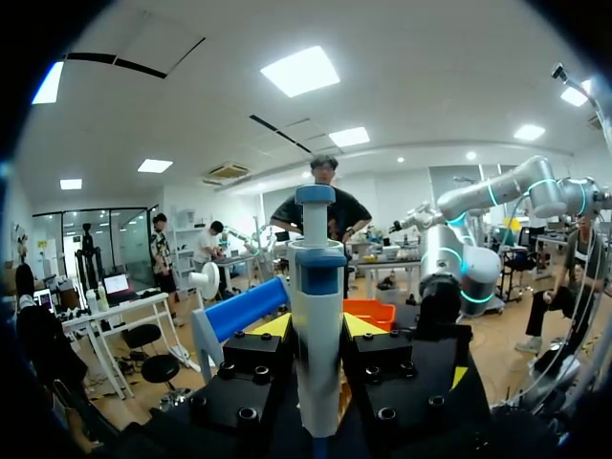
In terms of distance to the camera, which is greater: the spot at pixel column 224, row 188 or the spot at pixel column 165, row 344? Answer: spot at pixel column 224, row 188
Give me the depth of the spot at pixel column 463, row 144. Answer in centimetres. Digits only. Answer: 294
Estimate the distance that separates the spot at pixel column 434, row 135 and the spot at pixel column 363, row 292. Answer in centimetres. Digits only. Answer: 314
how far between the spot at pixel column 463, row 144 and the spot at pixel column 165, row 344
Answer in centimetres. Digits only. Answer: 565
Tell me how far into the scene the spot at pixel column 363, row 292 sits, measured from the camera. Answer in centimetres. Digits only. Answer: 322
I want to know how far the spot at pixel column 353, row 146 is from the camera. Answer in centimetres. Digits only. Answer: 359
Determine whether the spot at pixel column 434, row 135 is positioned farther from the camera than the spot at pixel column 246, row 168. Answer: No.
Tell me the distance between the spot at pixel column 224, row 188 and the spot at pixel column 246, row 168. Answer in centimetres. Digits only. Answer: 129
